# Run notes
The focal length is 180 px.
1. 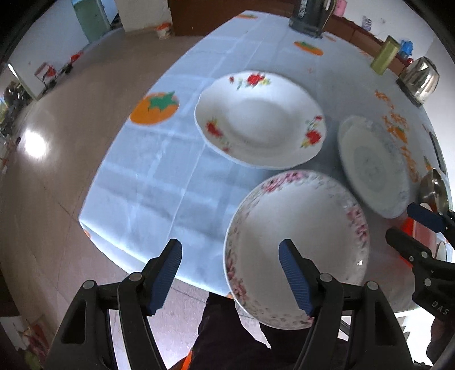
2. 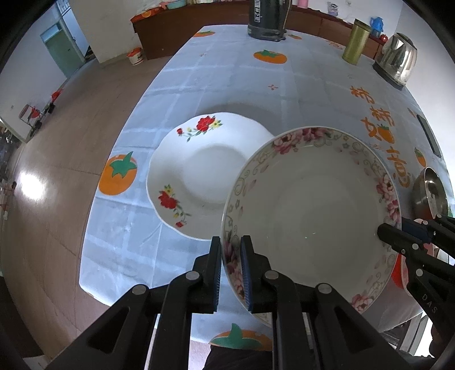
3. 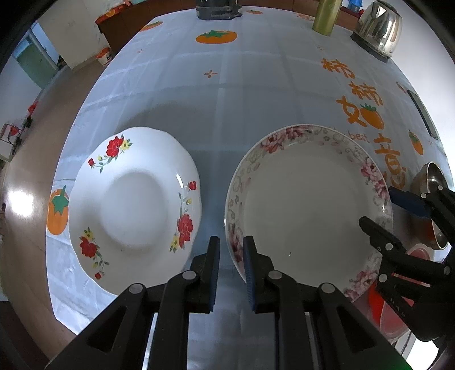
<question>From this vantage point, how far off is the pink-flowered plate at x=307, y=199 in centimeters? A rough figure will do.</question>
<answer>16 cm</answer>
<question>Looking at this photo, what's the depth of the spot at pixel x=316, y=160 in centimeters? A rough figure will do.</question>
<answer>16 cm</answer>
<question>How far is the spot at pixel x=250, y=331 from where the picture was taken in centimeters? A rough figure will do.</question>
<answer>14 cm</answer>
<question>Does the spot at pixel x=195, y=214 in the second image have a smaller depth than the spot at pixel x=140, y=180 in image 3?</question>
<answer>no</answer>
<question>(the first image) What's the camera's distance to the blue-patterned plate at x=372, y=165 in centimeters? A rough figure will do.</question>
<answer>21 cm</answer>
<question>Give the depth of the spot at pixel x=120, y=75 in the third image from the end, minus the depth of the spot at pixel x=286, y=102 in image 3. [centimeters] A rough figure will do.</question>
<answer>129 cm</answer>
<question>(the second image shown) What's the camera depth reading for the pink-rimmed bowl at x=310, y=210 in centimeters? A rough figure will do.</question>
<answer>14 cm</answer>
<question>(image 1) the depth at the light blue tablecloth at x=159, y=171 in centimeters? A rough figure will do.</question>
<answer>21 cm</answer>
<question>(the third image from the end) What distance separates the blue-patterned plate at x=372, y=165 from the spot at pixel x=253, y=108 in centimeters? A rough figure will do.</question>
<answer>22 cm</answer>
